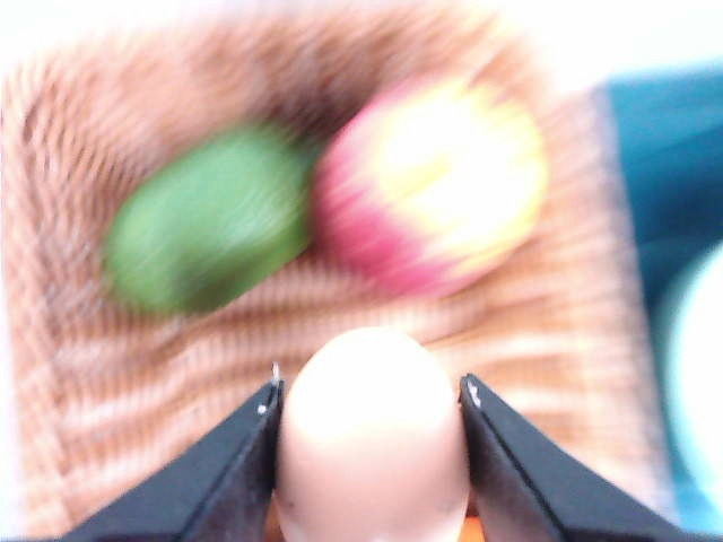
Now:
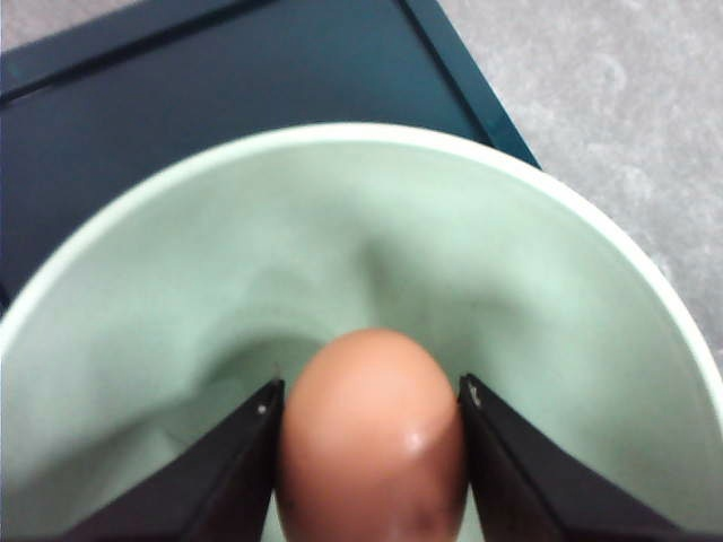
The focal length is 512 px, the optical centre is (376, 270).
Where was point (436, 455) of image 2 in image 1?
moved
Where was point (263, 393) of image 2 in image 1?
on the gripper
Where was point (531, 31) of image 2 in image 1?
out of view
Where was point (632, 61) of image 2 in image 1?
out of view
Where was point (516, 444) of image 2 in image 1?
on the gripper
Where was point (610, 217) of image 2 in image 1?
out of view
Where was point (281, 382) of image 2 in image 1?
on the gripper
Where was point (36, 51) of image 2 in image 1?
[639, 90]
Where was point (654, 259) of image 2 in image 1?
out of view
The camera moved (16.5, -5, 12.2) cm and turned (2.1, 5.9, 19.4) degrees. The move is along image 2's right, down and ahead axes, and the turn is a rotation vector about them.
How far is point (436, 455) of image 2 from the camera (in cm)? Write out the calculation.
In image 1: it moved, so can't triangulate
Depth: about 10.2 cm
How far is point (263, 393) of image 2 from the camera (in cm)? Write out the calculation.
In image 1: it moves with the camera, so can't triangulate
Depth: about 11.5 cm
